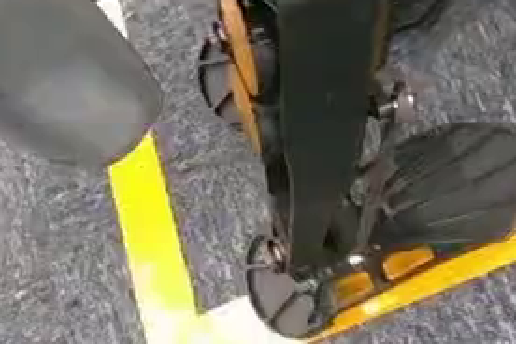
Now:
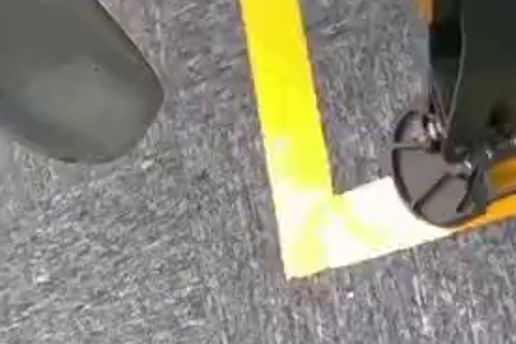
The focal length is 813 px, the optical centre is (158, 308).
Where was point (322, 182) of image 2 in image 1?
[186, 303]
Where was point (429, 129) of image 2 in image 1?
[274, 252]
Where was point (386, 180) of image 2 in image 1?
[242, 299]
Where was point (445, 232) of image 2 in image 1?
out of view
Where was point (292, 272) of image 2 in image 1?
out of view
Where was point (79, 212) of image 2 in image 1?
out of view
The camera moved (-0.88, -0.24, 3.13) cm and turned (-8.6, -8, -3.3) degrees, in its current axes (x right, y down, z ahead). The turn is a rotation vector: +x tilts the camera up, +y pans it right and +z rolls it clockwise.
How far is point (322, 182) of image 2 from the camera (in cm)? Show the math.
In image 1: (186, 303)
Lens distortion: small
Without the rotation = (186, 303) rotated by (8.6, 8, 3.3) degrees = (306, 184)
Disparity in x = 306 − 322 = -16 px
Pixels from centre = 306 − 158 = 148 px
Depth = (focal length × move right − pixels from centre × move ahead) / disparity = (813 × (-0.88) − 148 × 3.13) / (-16) = (-715.44 − 463.24) / (-16) = -1178.68 / (-16) = 73.7 cm
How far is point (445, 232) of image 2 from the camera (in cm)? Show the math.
In image 1: out of view, so can't triangulate
Depth ≈ 64.7 cm
